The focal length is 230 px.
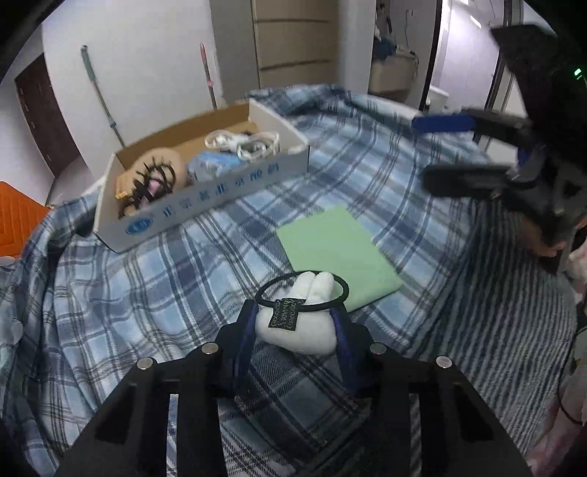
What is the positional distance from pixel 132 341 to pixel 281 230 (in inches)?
6.33

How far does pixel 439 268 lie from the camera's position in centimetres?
17.4

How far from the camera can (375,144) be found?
0.295 m

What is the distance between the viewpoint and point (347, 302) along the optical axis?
0.152m

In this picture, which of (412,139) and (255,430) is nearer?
(255,430)

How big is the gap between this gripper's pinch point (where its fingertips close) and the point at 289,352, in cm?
3.7

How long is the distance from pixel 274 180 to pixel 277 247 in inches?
3.31

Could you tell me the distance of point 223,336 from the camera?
0.087 metres

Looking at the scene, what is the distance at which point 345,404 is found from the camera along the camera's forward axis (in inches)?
4.64

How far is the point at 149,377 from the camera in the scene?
5.6cm

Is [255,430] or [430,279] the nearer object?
[255,430]

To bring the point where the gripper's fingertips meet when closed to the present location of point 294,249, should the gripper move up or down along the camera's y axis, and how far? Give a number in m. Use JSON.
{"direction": "up", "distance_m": 0.033}

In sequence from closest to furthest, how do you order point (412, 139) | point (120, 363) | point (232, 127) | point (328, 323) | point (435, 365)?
point (435, 365)
point (328, 323)
point (120, 363)
point (412, 139)
point (232, 127)

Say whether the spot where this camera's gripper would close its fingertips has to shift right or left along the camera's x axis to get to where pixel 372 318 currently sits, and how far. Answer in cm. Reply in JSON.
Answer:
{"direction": "right", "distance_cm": 5.8}

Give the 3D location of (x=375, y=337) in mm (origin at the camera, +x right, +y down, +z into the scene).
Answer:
(58, 64, 144)

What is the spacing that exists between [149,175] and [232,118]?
7.25 inches

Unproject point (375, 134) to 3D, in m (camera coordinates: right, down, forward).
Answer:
(0.125, -0.172, 0.298)

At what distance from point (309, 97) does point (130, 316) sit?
1.292ft

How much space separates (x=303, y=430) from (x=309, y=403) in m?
0.020

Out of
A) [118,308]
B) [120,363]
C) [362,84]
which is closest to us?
[120,363]

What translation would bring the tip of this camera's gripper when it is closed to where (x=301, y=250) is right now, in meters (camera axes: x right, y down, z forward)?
(0.006, -0.033, 0.054)

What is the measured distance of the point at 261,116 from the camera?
0.295 meters

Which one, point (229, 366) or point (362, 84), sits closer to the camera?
point (229, 366)

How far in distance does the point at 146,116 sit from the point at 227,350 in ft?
4.641

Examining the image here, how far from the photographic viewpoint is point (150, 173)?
0.208 metres

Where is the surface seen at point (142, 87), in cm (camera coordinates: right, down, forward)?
(-82.7, -87.2, 78.3)

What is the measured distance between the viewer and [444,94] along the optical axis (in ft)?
5.925
